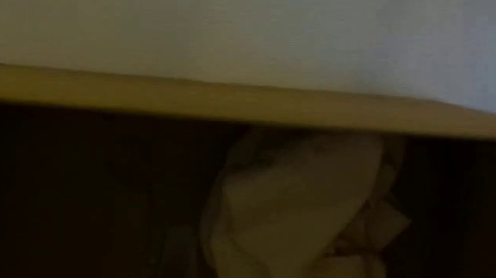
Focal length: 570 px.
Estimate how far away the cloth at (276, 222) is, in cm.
54.4
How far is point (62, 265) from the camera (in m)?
0.552
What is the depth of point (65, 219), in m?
0.544
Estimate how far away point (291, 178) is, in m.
0.487
